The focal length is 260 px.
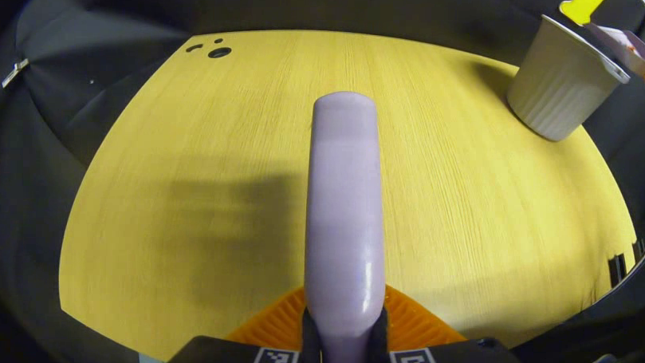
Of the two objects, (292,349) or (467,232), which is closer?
(292,349)

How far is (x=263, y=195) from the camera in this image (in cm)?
28.9

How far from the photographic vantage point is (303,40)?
50.6 centimetres

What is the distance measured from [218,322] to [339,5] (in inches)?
26.40

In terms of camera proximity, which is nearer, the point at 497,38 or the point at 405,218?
the point at 405,218

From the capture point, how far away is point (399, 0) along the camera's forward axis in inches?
16.12

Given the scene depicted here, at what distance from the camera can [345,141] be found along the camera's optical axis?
0.13 metres

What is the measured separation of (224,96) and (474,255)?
45.4 cm

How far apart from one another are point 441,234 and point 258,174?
0.23 meters

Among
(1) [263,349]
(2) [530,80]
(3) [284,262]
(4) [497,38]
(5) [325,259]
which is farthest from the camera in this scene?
(4) [497,38]

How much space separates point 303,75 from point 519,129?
1.406ft

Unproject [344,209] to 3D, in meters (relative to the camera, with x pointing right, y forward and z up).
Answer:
(0.010, 0.118, -0.015)

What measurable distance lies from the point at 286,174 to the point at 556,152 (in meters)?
0.51

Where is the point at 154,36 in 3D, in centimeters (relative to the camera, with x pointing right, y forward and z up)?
(-45.8, 45.8, 42.3)

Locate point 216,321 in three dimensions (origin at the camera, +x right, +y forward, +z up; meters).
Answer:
(-0.110, 0.206, -0.161)

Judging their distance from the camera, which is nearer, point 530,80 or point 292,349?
point 292,349

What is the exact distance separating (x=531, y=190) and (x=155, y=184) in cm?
54.7

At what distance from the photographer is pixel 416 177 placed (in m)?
0.31

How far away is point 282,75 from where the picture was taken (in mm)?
421

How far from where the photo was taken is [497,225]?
0.882 ft

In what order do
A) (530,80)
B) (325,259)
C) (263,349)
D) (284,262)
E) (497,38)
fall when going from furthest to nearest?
(497,38) → (530,80) → (284,262) → (325,259) → (263,349)

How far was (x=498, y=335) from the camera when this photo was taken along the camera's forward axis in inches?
7.46

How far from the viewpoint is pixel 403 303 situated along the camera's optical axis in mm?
112
